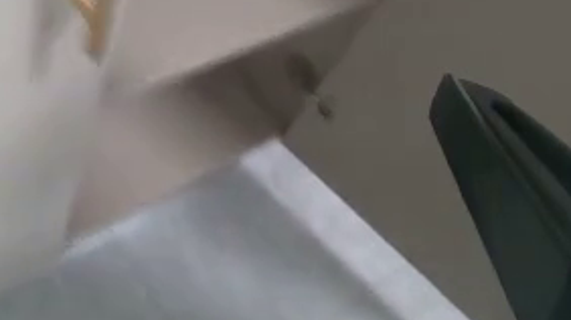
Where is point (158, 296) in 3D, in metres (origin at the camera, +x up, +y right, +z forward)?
(-0.191, -0.177, 0.917)

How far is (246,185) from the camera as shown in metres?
1.056

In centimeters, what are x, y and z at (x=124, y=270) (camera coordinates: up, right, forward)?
(-15.5, -22.4, 90.6)

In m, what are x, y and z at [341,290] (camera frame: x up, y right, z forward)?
(-0.202, 0.080, 1.075)

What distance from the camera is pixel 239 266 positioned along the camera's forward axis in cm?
99.9

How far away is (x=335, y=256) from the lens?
43.03 inches

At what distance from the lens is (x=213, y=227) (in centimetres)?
100.0

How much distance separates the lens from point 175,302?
92.7 centimetres

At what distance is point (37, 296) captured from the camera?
2.723 ft

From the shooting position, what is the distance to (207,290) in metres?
0.958

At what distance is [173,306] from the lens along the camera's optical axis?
36.34 inches

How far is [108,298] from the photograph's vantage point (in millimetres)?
879
